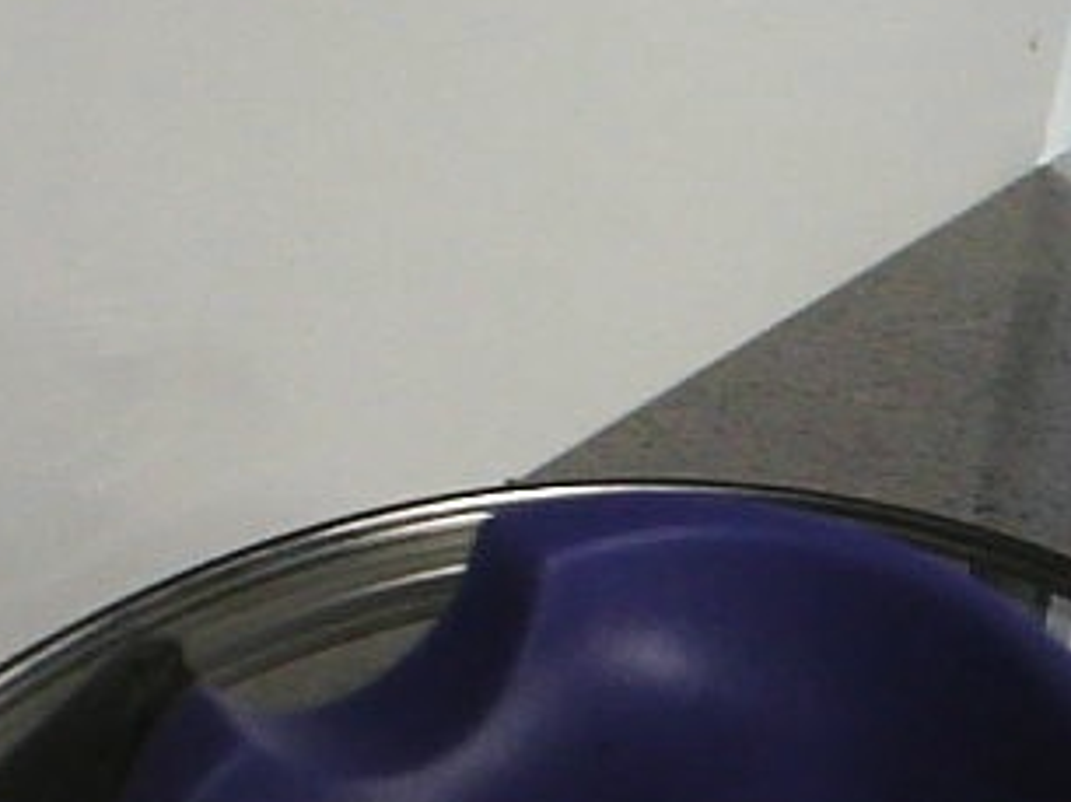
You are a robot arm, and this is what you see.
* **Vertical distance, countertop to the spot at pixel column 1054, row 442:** 0.0 cm
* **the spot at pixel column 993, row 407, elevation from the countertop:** 0.0 cm
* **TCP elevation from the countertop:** 23.4 cm
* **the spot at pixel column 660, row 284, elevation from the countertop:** 4.7 cm
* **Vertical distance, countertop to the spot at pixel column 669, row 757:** 24.4 cm
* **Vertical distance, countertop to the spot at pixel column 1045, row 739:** 24.9 cm
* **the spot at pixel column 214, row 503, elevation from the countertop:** 5.4 cm
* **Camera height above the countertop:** 31.9 cm
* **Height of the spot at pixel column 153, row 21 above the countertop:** 18.3 cm
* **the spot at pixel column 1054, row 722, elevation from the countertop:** 25.0 cm
